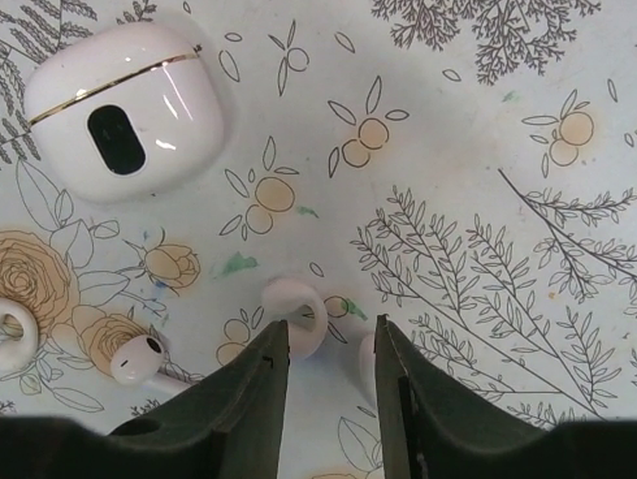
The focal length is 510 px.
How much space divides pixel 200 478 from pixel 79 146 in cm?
11.8

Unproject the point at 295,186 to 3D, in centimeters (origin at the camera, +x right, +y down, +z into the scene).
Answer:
(-0.7, -1.7, 16.5)

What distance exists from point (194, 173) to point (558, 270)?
0.401ft

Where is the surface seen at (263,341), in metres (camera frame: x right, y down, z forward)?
(-0.013, 0.025, 0.122)

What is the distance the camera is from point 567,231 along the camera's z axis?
0.524 ft

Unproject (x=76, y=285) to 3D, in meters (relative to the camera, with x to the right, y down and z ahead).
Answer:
(-0.086, 0.017, 0.183)

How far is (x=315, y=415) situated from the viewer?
7.34 inches

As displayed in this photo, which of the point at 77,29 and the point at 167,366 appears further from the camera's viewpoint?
the point at 167,366

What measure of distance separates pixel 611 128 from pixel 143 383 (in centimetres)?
17.7

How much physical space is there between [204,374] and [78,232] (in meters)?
0.066

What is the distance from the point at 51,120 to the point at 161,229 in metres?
0.047

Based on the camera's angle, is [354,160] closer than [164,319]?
Yes

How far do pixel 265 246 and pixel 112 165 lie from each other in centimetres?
5.3

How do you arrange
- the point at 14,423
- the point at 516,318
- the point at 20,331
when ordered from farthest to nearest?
the point at 20,331 > the point at 516,318 > the point at 14,423

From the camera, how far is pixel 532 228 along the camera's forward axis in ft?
0.528

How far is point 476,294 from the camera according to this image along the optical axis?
0.168 meters

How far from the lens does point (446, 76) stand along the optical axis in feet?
0.500

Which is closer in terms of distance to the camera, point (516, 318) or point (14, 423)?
point (14, 423)

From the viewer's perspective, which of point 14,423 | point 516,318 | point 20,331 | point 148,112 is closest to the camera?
point 14,423

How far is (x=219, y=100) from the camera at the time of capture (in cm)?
16.1

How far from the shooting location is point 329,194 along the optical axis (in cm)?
16.5

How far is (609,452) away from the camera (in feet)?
0.102

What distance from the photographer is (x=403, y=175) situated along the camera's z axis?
16.1 centimetres
